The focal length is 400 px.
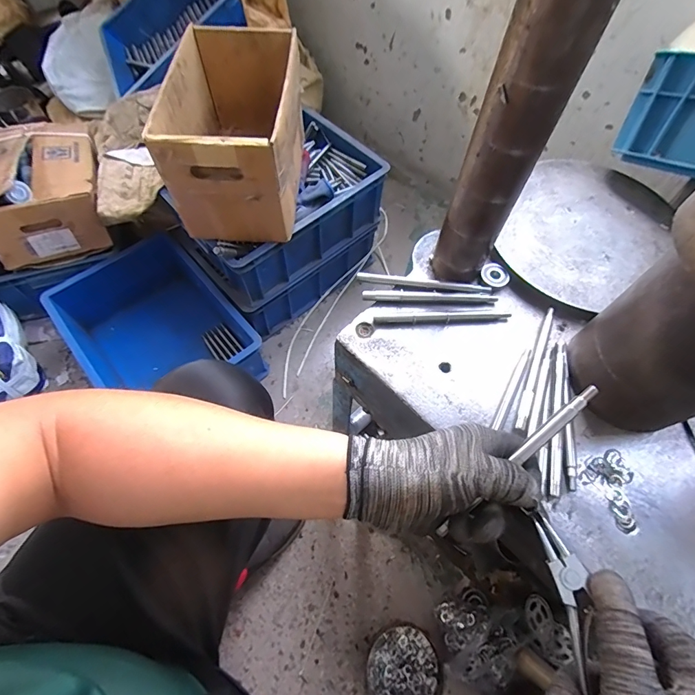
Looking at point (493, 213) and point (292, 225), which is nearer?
point (493, 213)

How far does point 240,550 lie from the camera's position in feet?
1.368

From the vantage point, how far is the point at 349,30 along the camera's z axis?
3.559ft

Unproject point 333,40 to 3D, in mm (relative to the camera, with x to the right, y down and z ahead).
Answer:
(-40, -880, 1141)

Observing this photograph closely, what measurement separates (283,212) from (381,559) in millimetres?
654

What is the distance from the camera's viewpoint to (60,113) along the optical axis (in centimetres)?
117.5

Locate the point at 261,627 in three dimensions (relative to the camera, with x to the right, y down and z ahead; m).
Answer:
(-0.151, 0.491, 0.698)

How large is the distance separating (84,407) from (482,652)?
27.53 inches

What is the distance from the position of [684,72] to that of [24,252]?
1.129 m

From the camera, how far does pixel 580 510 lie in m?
0.386

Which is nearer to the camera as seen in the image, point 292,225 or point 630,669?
point 630,669

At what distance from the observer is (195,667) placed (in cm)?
39.5

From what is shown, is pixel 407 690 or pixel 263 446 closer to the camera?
pixel 263 446

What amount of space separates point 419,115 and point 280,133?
69.0 centimetres

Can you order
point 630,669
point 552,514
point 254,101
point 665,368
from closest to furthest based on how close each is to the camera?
point 630,669, point 665,368, point 552,514, point 254,101

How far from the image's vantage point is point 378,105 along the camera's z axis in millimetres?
1183

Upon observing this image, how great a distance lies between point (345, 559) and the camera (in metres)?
0.748

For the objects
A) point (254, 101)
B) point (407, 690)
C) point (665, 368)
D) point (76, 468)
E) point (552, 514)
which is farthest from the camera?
point (254, 101)

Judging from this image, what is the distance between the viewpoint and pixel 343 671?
0.674 meters

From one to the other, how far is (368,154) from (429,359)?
1.922 feet

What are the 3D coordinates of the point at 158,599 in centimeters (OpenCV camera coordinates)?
(-17.7, 23.6, 37.3)

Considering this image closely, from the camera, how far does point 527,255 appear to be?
503 mm

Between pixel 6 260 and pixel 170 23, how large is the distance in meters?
0.812
